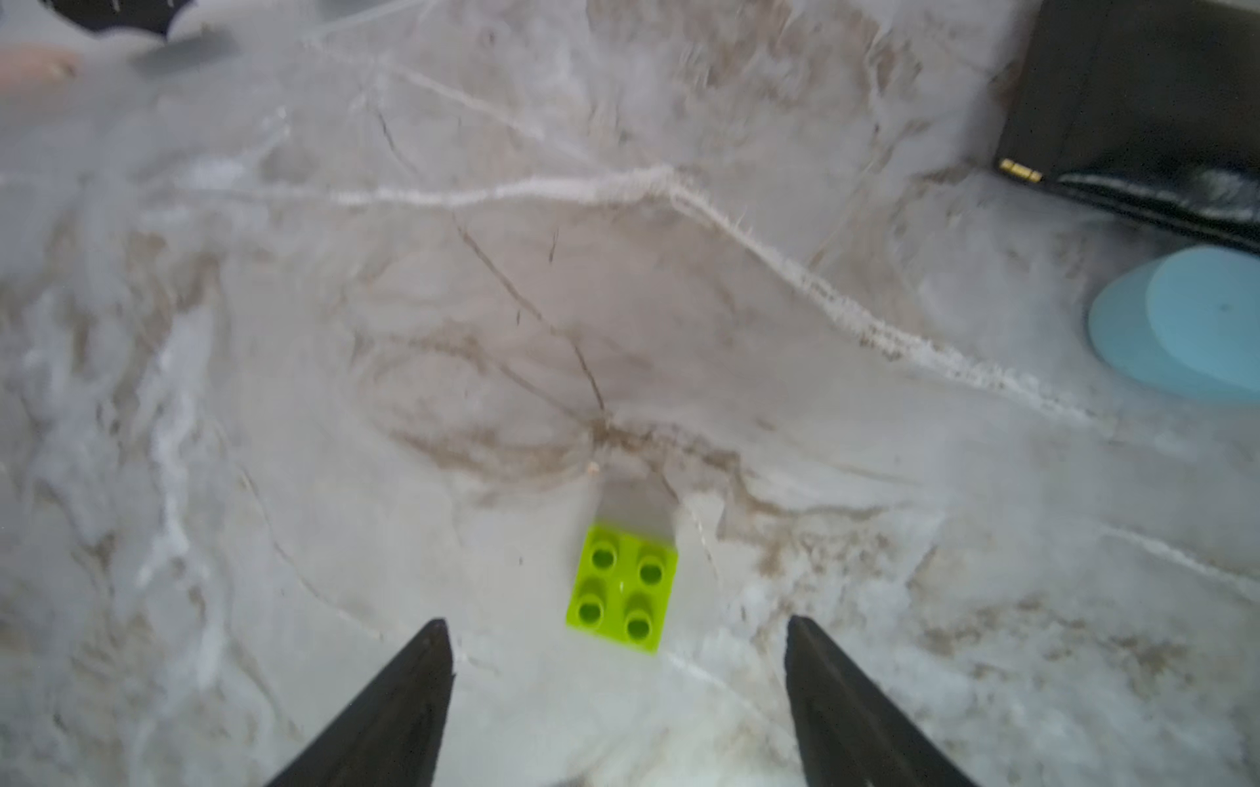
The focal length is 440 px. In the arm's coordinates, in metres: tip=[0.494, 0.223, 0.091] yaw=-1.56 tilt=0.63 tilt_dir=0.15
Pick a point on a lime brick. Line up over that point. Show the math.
Lime brick: at (622, 587)
Going straight down, the gripper lands at: (638, 583)
Gap right in the picture ≈ -0.006 m
Gap up in the picture ≈ -0.001 m
Picture right, in the arm's axes = (cos(yaw), sin(yaw)) = (cos(-1.56), sin(-1.56)) = (0.011, -1.000)
Picture up, in the arm's axes = (-sin(yaw), cos(yaw)) = (1.000, 0.011)
Move = gap right × picture right + gap up × picture up = -0.006 × (0.011, -1.000) + (-0.001) × (1.000, 0.011) = (-0.001, 0.006) m
Target = tip + move = (0.494, 0.223) + (-0.001, 0.006) = (0.493, 0.229) m
Distance to move = √((-0.001)² + 0.006²) = 0.006 m
Lined up before the move (within 0.02 m)? 0.006 < 0.02, so yes
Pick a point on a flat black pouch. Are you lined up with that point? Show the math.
Flat black pouch: at (1146, 102)
Going straight down, the gripper lands at: (638, 583)
Gap right in the picture ≈ 0.176 m
Gap up in the picture ≈ 0.153 m
Picture right, in the arm's axes = (cos(yaw), sin(yaw)) = (cos(-1.56), sin(-1.56)) = (0.011, -1.000)
Picture up, in the arm's axes = (-sin(yaw), cos(yaw)) = (1.000, 0.011)
Move = gap right × picture right + gap up × picture up = 0.176 × (0.011, -1.000) + 0.153 × (1.000, 0.011) = (0.155, -0.174) m
Target = tip + move = (0.494, 0.223) + (0.155, -0.174) = (0.649, 0.049) m
Distance to move = √(0.155² + (-0.174)²) = 0.233 m
Lined up (within 0.02 m)? 0.233 ≥ 0.02, so no
